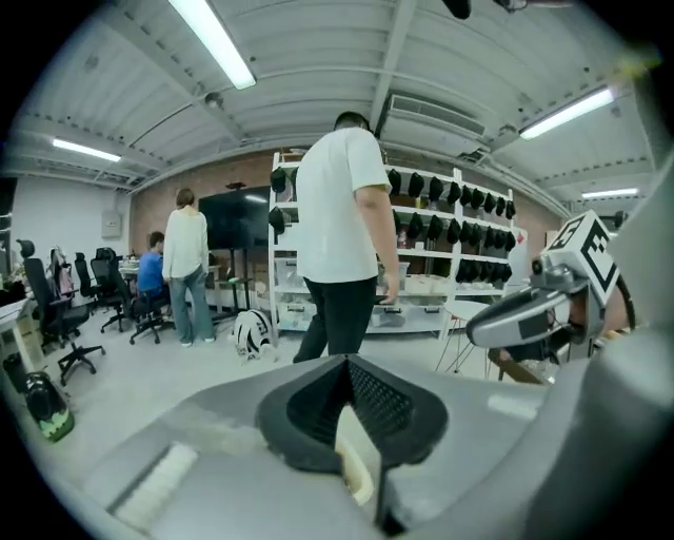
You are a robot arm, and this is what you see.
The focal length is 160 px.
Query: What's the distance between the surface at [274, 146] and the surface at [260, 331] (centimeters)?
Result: 247.9 cm
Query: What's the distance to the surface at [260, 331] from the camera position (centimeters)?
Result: 130.8 cm
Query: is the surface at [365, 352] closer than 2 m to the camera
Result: Yes
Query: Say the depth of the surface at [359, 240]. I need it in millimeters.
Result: 617 mm
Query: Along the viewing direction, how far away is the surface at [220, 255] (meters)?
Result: 2.105 m
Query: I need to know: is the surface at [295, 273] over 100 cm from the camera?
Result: Yes
